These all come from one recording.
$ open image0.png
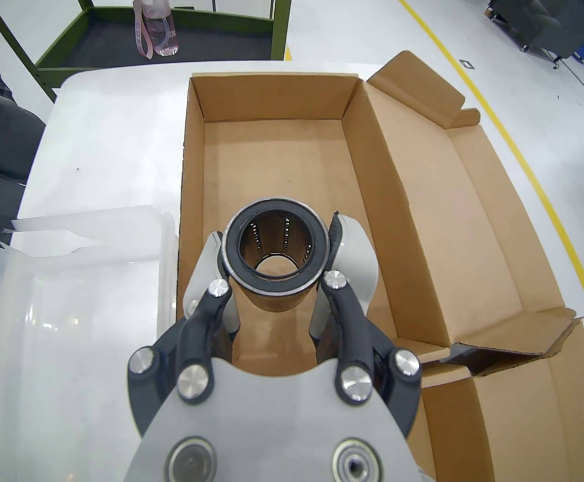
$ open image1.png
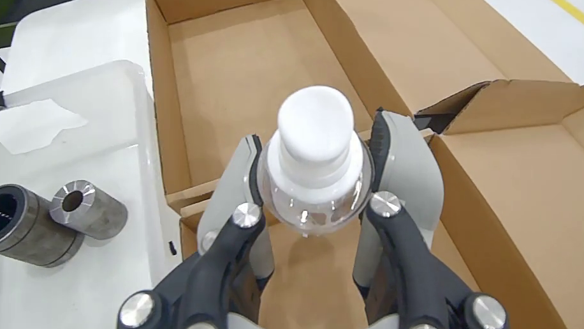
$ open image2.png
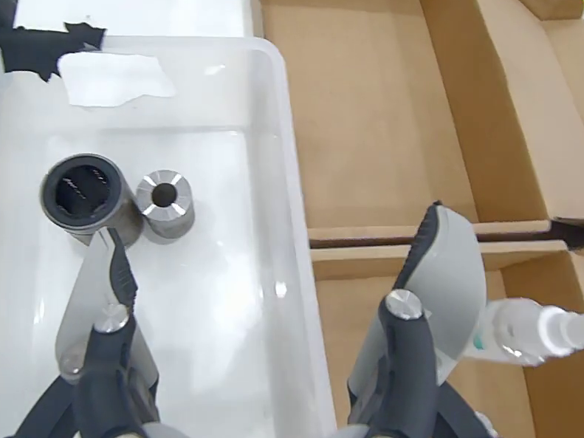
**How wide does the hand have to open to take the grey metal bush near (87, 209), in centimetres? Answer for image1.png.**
4.0 cm

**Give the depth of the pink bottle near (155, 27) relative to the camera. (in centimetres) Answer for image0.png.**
57.9 cm

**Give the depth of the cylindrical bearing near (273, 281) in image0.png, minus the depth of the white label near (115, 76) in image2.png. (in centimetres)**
-14.7 cm

